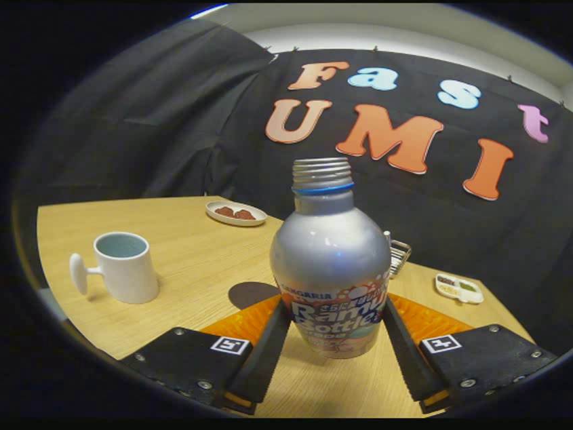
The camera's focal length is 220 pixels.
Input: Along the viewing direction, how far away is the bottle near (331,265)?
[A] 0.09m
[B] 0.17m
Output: A
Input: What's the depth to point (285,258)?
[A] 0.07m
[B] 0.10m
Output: B
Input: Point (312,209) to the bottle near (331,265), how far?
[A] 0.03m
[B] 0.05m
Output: A
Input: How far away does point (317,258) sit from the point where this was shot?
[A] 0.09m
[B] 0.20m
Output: A
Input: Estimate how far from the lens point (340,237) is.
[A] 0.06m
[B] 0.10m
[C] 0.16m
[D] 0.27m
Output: B
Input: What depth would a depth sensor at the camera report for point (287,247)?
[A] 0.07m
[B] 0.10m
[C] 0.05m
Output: B
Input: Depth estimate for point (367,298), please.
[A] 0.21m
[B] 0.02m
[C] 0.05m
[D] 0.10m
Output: D
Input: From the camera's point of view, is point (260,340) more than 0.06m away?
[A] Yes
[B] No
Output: A
